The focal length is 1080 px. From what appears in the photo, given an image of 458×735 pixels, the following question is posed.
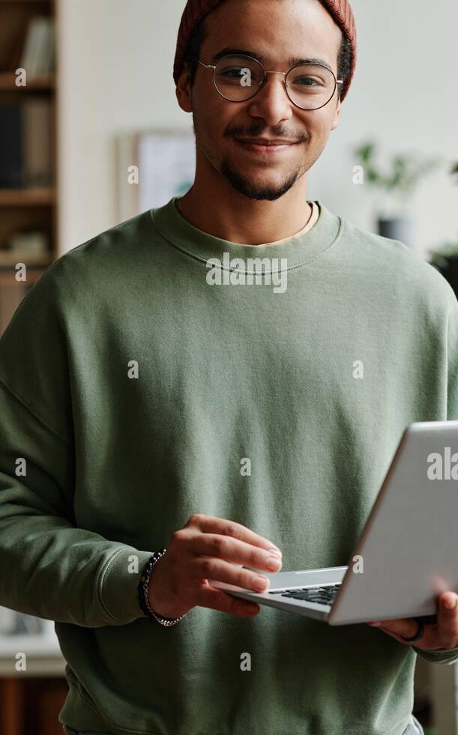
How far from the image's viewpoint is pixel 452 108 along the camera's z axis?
3.58 meters

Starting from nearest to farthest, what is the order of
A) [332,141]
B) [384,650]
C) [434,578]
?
[434,578]
[384,650]
[332,141]

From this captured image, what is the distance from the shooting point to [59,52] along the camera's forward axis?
358cm

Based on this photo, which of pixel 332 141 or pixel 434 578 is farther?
pixel 332 141

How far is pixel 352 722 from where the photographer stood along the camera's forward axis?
1096 millimetres

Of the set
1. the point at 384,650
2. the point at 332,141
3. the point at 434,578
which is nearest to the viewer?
the point at 434,578

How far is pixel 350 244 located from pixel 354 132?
2.53m

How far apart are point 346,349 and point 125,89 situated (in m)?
2.74

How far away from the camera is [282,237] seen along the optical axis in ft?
3.78

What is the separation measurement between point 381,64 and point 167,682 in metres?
2.88

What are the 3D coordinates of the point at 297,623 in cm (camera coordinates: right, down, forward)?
(7, 26, 111)

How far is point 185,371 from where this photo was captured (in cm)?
108

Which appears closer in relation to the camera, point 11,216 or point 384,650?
point 384,650

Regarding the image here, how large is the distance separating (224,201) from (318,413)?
0.80ft

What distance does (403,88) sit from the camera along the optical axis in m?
3.57

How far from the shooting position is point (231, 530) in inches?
36.5

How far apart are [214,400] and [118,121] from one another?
2746 millimetres

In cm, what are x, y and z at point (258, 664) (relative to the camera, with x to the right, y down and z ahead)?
(3, 30, 109)

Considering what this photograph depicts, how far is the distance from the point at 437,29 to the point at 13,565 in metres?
2.96

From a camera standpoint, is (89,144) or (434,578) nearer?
(434,578)

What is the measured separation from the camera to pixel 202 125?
110cm

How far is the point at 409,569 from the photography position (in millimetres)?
915

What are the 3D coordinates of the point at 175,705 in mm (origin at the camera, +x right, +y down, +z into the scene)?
(-52, 331, 1081)
